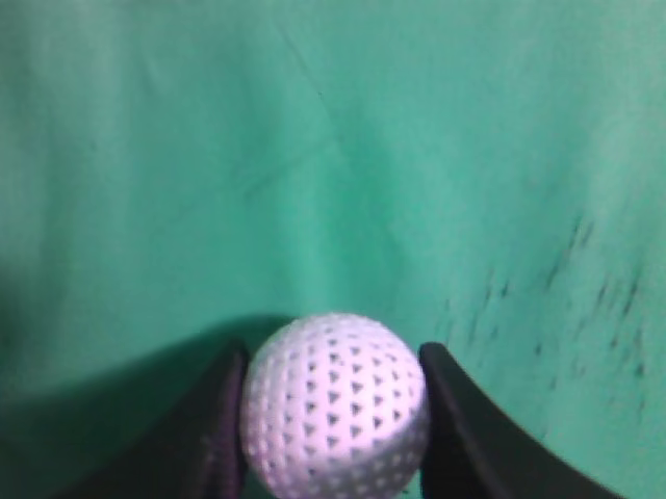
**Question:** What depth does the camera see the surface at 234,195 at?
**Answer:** Around 5.5 inches

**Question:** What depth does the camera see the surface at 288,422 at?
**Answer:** Around 3.6 inches

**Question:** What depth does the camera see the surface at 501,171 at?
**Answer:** Around 5.4 inches

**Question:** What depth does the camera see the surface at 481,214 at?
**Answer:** Around 5.5 inches

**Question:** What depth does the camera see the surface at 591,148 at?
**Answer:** Around 5.3 inches

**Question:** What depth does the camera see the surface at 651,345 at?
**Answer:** Around 5.7 inches

